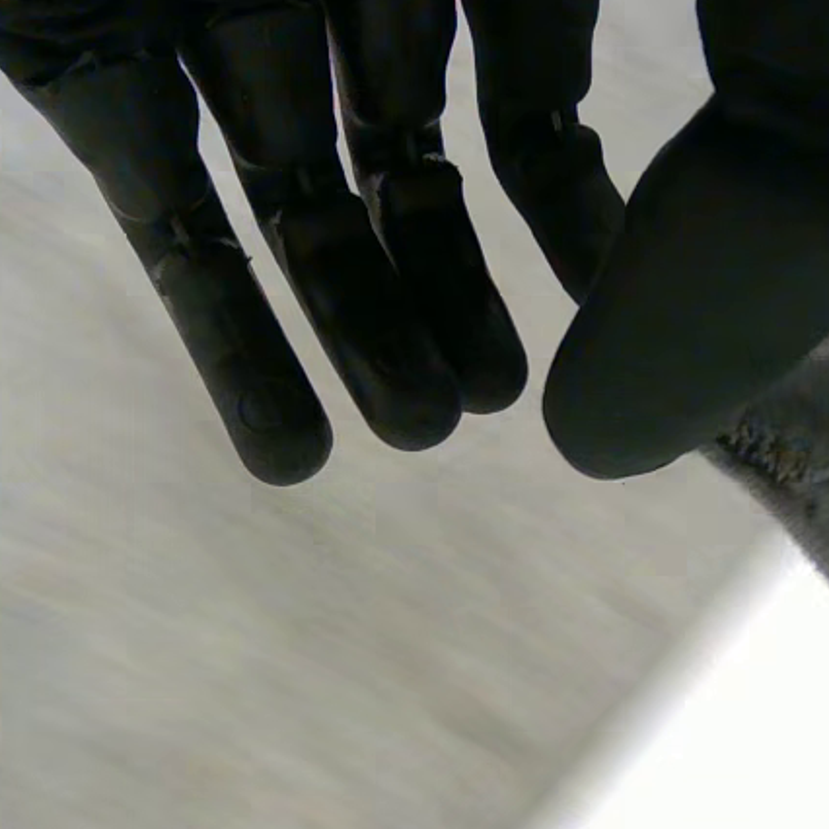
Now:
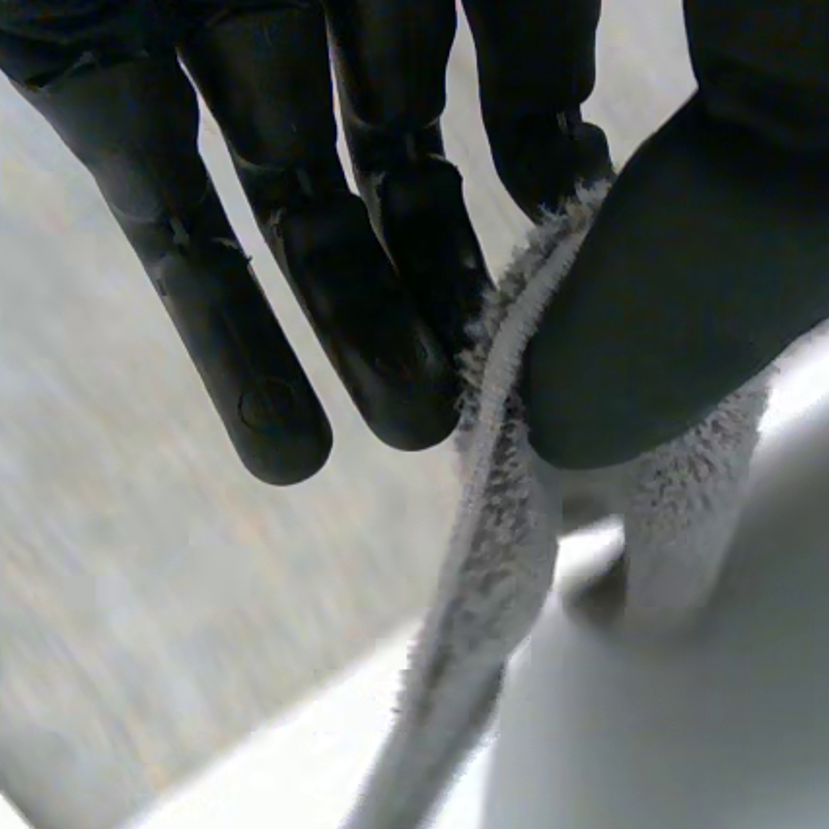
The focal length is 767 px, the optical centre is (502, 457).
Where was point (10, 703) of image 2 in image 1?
out of view
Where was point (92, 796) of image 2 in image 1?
out of view
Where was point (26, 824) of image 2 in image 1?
out of view
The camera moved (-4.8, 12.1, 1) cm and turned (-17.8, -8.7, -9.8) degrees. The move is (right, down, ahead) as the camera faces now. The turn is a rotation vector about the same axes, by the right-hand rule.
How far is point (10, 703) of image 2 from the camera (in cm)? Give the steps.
Same point in image 1: out of view, so can't triangulate
Depth by eye ≈ 57.0 cm
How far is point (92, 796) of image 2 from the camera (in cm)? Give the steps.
Same point in image 1: out of view, so can't triangulate
Depth by eye ≈ 58.8 cm
